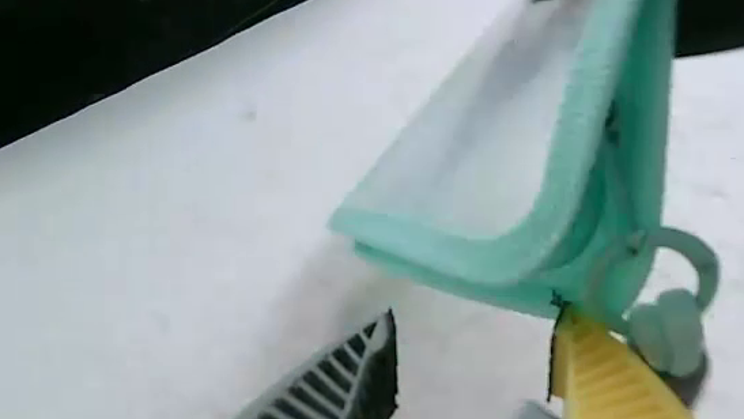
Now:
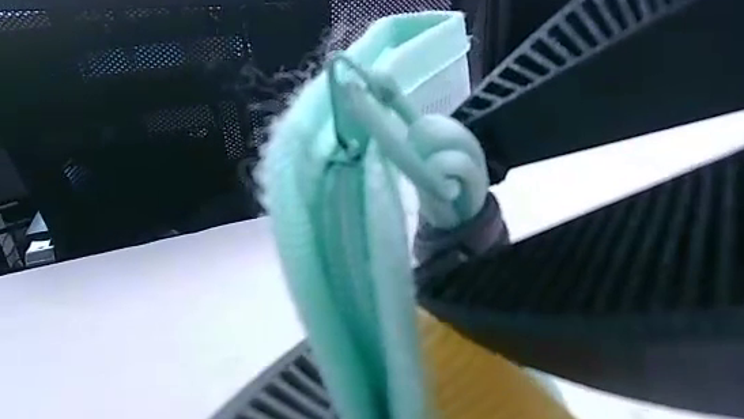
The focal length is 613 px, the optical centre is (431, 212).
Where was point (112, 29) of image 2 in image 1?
out of view
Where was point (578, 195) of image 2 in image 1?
out of view
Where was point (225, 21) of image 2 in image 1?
out of view
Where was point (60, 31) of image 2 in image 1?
out of view
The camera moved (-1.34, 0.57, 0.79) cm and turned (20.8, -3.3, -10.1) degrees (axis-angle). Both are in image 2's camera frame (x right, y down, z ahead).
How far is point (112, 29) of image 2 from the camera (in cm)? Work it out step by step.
Match in image 1: out of view, so can't triangulate
Depth ≈ 44.0 cm
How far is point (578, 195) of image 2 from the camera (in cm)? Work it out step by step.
Match in image 1: out of view, so can't triangulate
Depth ≈ 56.5 cm
